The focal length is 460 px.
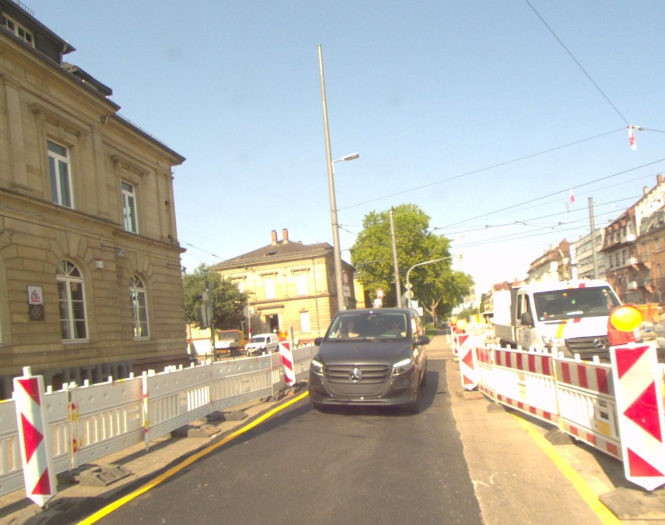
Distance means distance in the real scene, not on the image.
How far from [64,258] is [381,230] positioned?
47.3m

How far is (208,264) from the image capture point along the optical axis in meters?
45.6

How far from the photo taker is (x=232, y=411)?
338 inches

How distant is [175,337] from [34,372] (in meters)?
7.92

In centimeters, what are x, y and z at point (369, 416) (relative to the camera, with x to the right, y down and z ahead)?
(63, 271, 774)

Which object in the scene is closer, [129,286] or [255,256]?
[129,286]

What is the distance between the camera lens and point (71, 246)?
1460 centimetres

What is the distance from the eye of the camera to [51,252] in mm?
13879

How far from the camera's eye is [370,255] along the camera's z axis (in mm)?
57330

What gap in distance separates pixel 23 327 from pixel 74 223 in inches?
155

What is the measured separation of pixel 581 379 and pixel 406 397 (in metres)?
3.59

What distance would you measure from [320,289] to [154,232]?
95.1ft

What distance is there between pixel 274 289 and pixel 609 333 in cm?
4235

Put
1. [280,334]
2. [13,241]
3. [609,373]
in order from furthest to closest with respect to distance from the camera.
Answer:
[280,334]
[13,241]
[609,373]

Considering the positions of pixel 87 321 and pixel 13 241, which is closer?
pixel 13 241

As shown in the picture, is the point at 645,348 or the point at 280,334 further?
the point at 280,334

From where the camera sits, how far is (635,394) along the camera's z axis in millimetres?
3304

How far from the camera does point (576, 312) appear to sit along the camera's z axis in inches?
470

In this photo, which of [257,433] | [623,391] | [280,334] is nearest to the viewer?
[623,391]

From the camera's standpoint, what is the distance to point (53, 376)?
12370 millimetres

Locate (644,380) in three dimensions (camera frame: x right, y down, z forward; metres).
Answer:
(2.29, 0.88, 3.30)

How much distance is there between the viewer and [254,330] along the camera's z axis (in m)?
49.3

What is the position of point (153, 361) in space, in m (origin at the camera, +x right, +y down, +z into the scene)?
(-7.40, 4.10, 18.25)
